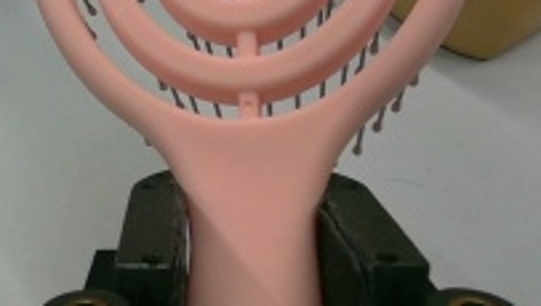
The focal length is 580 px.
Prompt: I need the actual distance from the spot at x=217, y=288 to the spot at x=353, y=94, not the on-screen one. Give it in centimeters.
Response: 3.2 cm

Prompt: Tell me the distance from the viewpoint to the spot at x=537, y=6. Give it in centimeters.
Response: 25.4 cm

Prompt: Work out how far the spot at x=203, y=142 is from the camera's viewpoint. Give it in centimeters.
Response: 7.8 cm

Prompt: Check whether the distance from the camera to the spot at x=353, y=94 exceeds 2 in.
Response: yes

